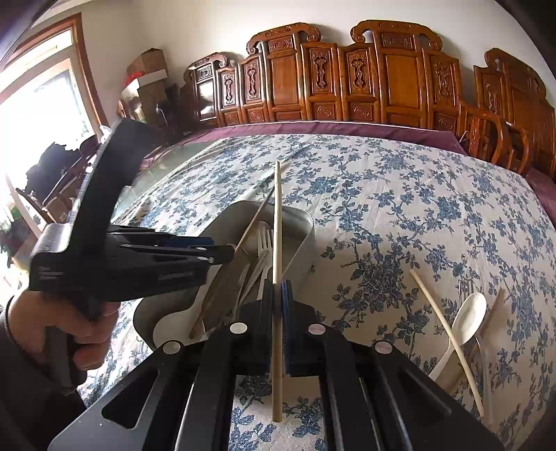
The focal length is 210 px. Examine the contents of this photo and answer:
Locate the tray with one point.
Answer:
(306, 226)

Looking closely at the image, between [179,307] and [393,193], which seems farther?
[393,193]

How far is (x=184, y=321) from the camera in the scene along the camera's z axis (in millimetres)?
205

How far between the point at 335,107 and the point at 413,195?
988 mm

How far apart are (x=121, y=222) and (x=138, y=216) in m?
0.074

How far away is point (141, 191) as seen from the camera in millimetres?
571

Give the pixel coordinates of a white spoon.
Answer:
(466, 322)

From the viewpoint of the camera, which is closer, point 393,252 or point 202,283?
point 202,283

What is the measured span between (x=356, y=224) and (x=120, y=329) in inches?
14.48

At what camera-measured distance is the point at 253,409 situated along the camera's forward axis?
0.141m

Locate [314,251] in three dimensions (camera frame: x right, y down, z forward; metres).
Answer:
(0.044, 0.020, 0.246)

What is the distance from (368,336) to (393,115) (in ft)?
3.814

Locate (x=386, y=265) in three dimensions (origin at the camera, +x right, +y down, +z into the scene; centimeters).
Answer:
(12.8, 3.7, 22.5)

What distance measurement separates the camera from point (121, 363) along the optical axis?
0.180 meters

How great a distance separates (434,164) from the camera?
366mm

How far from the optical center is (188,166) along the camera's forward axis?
60.2 centimetres

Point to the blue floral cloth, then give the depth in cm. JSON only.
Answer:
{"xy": [399, 194], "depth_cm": 31.4}

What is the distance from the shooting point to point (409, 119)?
2.805 ft

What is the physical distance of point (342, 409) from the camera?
0.041 metres

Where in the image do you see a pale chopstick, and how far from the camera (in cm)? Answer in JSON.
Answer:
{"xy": [277, 226], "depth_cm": 15.7}

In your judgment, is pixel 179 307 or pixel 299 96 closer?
pixel 179 307
